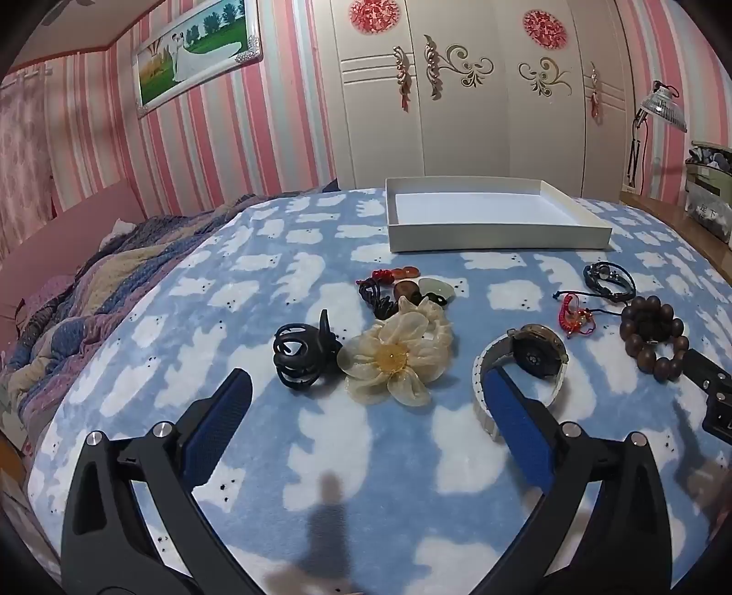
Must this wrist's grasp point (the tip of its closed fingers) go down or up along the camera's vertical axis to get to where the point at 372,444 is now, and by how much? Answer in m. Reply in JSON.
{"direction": "down", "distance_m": 0.054}

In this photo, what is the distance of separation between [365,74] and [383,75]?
0.08 metres

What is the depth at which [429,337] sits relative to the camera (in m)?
0.21

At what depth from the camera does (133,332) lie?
0.25m

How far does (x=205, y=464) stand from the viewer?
6.4 cm

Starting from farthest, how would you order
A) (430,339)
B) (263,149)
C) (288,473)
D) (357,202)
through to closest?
1. (263,149)
2. (357,202)
3. (430,339)
4. (288,473)

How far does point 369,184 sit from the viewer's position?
122.2 cm

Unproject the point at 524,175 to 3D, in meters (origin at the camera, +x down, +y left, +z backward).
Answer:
(-0.535, -0.729, -1.069)

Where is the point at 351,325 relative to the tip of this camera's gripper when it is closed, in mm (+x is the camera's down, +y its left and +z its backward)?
(-7, 12, -107)

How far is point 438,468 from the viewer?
0.13m

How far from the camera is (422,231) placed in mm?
314

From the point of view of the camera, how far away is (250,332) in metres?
0.24

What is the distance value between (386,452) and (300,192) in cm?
163.7

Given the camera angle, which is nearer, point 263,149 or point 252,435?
point 252,435

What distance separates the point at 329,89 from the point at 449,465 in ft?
4.31

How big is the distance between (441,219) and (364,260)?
0.507ft

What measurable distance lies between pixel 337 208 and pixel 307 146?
1507 mm

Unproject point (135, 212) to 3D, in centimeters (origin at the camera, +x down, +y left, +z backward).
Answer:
(-82.7, 238.0, -210.5)

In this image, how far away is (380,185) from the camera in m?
1.22

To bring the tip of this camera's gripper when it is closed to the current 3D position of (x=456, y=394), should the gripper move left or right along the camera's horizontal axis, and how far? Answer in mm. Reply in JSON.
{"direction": "right", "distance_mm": 59}

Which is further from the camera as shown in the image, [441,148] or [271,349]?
[441,148]

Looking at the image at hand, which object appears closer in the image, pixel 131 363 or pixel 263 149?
pixel 131 363

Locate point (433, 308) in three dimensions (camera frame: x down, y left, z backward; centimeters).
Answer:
(1.2, -5.2, -21.2)

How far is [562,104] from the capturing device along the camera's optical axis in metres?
0.82

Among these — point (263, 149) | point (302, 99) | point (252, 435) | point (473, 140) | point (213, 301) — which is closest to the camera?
point (252, 435)

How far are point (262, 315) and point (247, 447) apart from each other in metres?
0.14

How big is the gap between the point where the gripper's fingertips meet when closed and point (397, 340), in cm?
6.0
